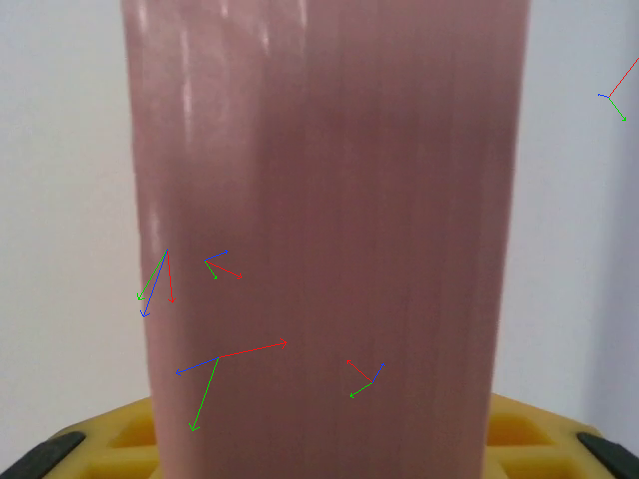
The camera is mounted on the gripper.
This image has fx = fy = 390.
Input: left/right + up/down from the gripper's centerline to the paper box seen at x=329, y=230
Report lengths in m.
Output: Right by 0.000 metres, up by 0.050 metres
